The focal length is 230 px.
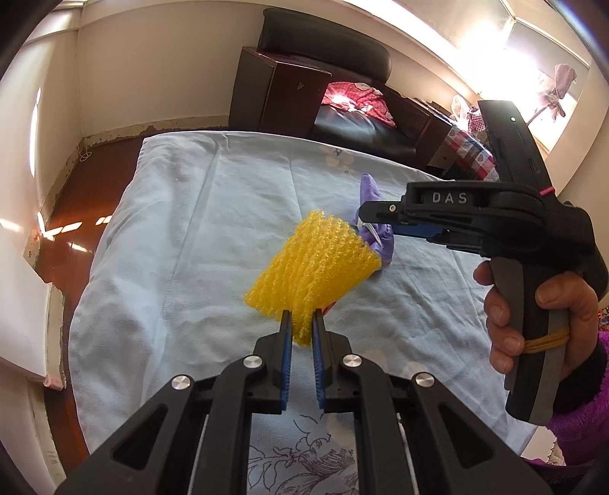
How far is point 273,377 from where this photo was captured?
7.3 centimetres

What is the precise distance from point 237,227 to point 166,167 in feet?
0.348

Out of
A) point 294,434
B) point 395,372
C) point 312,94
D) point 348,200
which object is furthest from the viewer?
point 312,94

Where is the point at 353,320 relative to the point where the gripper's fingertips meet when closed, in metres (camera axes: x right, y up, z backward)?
(0.038, -0.011, -0.037)

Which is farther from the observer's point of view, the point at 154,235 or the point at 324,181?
the point at 324,181

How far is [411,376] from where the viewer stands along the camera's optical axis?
151mm

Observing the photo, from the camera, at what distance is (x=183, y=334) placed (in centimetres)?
12.6

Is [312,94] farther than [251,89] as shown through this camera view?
No

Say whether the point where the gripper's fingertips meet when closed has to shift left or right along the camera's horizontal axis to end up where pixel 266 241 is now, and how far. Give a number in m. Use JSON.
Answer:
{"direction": "left", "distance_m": 0.029}

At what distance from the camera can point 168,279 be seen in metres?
0.143

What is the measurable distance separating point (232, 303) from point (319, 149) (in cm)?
22.2

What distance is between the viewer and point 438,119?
0.802m

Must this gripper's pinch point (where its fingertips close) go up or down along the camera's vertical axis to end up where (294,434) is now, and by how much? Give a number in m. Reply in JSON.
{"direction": "down", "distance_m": 0.067}

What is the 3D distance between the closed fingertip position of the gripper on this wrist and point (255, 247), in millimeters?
76

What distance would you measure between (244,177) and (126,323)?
0.178 m

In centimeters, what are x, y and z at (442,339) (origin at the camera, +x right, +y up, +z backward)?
(12.8, -7.4, -17.9)

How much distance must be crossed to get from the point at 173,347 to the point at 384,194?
28.4cm

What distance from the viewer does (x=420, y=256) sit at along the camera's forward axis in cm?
23.6

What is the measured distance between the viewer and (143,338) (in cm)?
10.3

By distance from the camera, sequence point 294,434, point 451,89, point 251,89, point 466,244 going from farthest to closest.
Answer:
point 451,89, point 251,89, point 466,244, point 294,434

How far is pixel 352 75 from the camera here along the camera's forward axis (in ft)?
3.191

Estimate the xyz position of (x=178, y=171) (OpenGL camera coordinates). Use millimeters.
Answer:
(-124, 88, -200)

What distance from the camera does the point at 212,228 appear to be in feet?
0.588

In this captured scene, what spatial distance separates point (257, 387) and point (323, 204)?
7.73 inches

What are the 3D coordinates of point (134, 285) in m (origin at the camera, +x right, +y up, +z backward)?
(-0.106, -0.017, -0.119)

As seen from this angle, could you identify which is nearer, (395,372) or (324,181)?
(395,372)

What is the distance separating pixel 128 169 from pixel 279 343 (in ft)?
3.970
